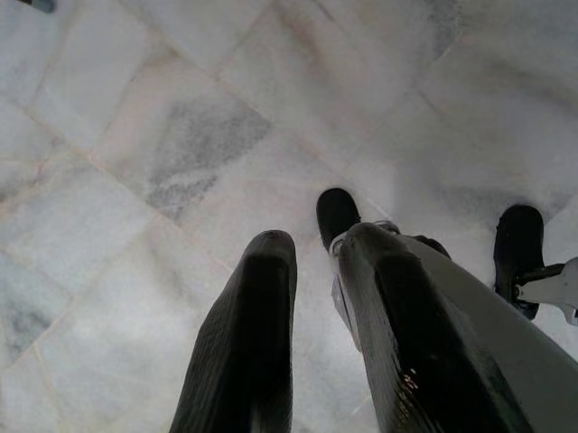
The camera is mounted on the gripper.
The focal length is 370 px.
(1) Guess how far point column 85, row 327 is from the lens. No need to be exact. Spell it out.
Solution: Seventy centimetres.
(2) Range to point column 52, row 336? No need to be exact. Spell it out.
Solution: Seventy-one centimetres.
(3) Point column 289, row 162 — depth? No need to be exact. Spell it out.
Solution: Sixty-four centimetres.
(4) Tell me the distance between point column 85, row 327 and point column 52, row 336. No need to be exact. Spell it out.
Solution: Seven centimetres.
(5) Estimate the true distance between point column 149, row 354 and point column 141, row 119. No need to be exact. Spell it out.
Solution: Forty-four centimetres.
